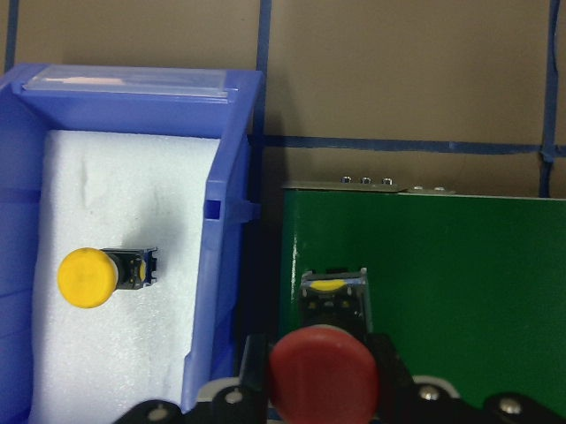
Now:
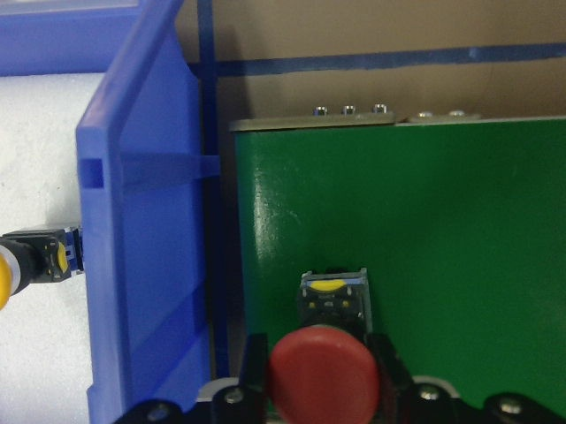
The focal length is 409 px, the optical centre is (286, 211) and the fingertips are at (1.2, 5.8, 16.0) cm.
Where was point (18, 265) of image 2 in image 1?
[117, 272]
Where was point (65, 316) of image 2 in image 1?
[125, 322]
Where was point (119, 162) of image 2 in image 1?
[227, 203]
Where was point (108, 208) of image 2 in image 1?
[219, 233]
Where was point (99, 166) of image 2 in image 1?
[217, 205]
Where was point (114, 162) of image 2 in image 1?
[226, 203]
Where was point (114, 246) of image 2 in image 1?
[218, 260]
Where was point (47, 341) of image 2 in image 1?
[105, 342]
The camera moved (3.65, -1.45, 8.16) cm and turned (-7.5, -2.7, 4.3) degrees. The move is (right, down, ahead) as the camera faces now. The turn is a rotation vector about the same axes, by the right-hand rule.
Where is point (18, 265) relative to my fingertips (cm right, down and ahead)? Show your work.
Same point in image 1: (117, 272)
Lens distortion: small
With the camera's turn undone = (117, 272) rotated by (7.5, 2.7, -4.3) degrees = (144, 229)
Disparity in x = 144 − 18 = 126 px
Pixels from centre = 144 − 286 = -142 px
Depth = (focal length × move right − pixels from centre × move ahead) ÷ disparity = (409 × 3.65 − (-142) × 8.16) ÷ 126 = (1492.85 − (-1158.72)) ÷ 126 = 2651.57 ÷ 126 = 21.0 cm
Right of the camera = (x − centre x) × depth ÷ focal length = (18 − 286) × 21.0 ÷ 409 = -13.8 cm
Down from the camera = (y − centre y) × depth ÷ focal length = (265 − 211) × 21.0 ÷ 409 = 2.8 cm
Offset = (right, down, depth) − fingertips = (-13.8, 2.8, 21.0) − (1.2, 5.8, 16.0) = (-15.0, -3.0, 5.0) cm
Between the fingers? no
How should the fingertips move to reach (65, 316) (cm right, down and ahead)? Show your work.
Same point in image 1: (125, 322)
Lens distortion: small
With the camera's turn undone = (125, 322) rotated by (7.5, 2.7, -4.3) degrees = (157, 275)
Disparity in x = 157 − 65 = 92 px
Pixels from centre = 157 − 286 = -129 px
Depth = (focal length × move right − pixels from centre × move ahead) ÷ disparity = (409 × 3.65 − (-129) × 8.16) ÷ 92 = (1492.85 − (-1052.64)) ÷ 92 = 2545.49 ÷ 92 = 27.7 cm
Right of the camera = (x − centre x) × depth ÷ focal length = (65 − 286) × 27.7 ÷ 409 = -15.0 cm
Down from the camera = (y − centre y) × depth ÷ focal length = (316 − 211) × 27.7 ÷ 409 = 7.1 cm
Offset = (right, down, depth) − fingertips = (-15.0, 7.1, 27.7) − (1.2, 5.8, 16.0) = (-16.2, 1.3, 11.7) cm
Between the fingers? no
